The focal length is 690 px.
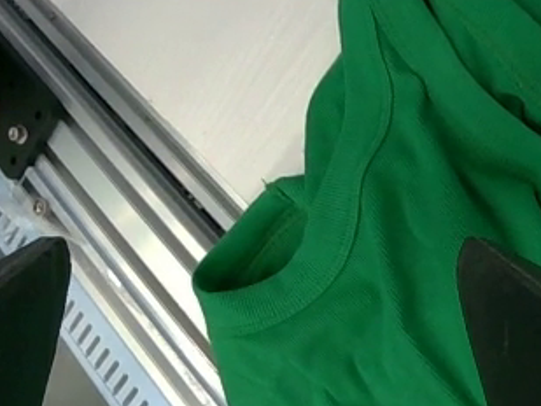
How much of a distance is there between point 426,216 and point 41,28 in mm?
346

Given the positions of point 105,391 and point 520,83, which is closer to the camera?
point 520,83

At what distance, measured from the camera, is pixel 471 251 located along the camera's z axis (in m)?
0.14

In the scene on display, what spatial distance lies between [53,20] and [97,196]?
0.14 metres

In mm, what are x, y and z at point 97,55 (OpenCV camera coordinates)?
(-120, -103, 469)

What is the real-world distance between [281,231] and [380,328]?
0.261ft

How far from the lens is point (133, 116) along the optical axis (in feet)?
1.49

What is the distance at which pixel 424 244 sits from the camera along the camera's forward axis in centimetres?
28.9

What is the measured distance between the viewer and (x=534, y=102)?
10.93 inches

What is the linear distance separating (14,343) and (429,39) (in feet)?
0.77

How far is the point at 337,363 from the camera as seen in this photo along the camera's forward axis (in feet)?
1.04

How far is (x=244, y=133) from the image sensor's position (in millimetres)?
397

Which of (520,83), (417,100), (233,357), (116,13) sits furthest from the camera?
(116,13)

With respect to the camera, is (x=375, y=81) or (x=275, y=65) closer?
(x=375, y=81)

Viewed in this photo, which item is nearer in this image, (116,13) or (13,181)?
(116,13)

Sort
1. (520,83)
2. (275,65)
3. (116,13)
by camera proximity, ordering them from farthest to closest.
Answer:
(116,13)
(275,65)
(520,83)

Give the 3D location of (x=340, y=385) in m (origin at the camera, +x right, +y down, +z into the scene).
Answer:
(0.032, 0.083, 0.319)

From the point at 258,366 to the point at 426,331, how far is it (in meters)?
0.09

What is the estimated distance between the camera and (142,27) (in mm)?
437

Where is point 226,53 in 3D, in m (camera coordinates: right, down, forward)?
(-0.026, -0.089, 0.403)

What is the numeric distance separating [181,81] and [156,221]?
0.293 feet

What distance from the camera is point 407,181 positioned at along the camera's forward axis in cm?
29.8

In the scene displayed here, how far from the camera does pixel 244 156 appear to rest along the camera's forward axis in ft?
1.30
